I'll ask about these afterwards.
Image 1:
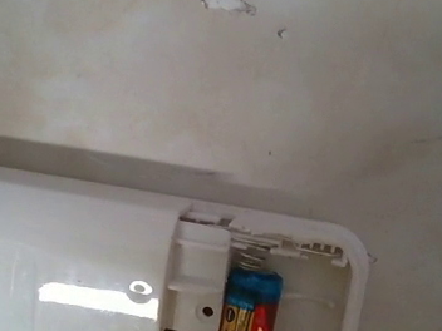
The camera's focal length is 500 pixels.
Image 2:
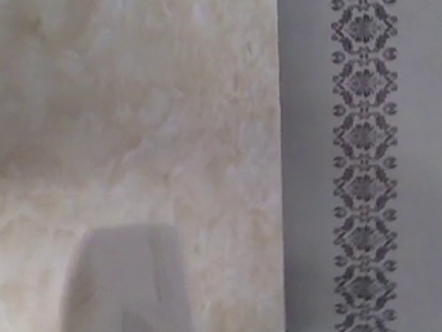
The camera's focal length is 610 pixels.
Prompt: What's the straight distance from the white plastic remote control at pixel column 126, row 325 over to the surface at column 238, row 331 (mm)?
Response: 520 millimetres

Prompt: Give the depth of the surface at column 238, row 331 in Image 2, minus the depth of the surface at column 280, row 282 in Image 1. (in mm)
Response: 485 millimetres

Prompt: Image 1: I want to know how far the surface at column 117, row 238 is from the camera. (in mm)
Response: 91 millimetres

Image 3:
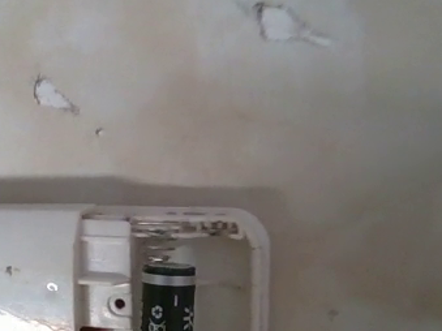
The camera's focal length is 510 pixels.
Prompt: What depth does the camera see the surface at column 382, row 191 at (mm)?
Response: 108 millimetres

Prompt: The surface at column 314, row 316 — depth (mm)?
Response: 108 millimetres

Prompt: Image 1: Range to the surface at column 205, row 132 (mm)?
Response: 102 millimetres

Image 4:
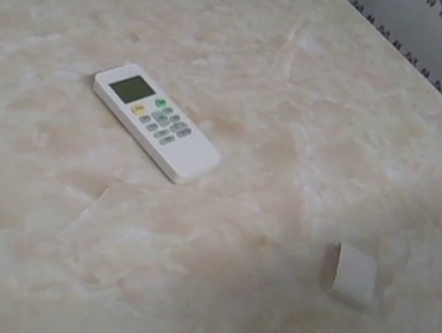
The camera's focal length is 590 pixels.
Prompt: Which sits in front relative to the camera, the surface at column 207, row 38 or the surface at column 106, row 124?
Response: the surface at column 106, row 124

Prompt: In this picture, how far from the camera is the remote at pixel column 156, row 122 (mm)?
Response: 512 millimetres

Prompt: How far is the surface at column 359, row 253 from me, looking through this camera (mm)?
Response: 517 millimetres

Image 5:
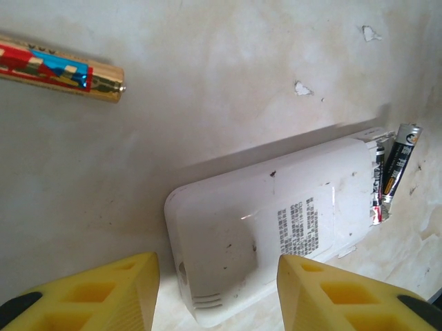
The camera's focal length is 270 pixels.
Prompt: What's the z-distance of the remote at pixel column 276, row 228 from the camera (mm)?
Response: 101 millimetres

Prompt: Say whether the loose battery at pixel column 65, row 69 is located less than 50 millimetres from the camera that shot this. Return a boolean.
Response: false

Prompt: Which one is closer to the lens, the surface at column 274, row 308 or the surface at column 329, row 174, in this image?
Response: the surface at column 329, row 174

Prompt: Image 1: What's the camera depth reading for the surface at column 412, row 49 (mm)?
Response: 91 millimetres

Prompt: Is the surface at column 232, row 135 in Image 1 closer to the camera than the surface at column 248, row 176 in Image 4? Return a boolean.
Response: true

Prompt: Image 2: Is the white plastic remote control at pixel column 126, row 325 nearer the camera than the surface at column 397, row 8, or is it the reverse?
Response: the white plastic remote control at pixel column 126, row 325

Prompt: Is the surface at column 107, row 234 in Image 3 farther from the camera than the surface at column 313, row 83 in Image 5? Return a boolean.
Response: false

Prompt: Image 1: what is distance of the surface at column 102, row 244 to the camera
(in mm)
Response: 91 millimetres

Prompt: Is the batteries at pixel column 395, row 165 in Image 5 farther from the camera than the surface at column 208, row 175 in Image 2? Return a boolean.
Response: false

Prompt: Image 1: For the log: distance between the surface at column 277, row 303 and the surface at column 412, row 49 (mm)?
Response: 53 millimetres

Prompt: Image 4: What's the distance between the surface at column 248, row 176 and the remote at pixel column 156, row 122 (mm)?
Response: 97 millimetres

